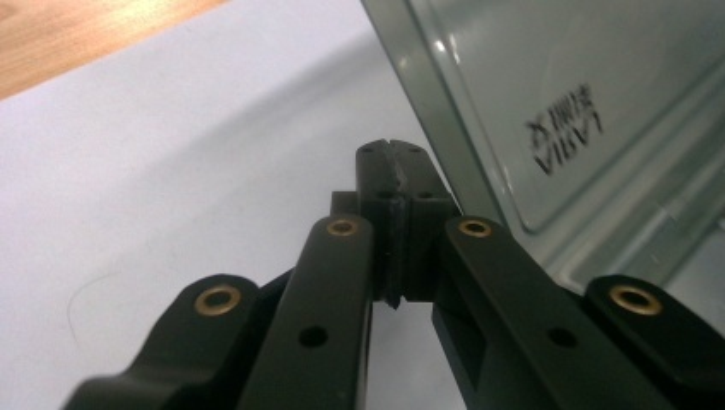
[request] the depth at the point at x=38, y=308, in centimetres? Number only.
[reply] 9.8
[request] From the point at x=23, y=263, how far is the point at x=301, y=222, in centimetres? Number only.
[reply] 7.6
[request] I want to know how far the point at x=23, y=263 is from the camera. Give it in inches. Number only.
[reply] 4.0
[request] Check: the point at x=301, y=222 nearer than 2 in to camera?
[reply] nope
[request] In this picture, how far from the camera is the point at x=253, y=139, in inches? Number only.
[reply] 4.9
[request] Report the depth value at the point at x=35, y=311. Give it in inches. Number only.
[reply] 3.8
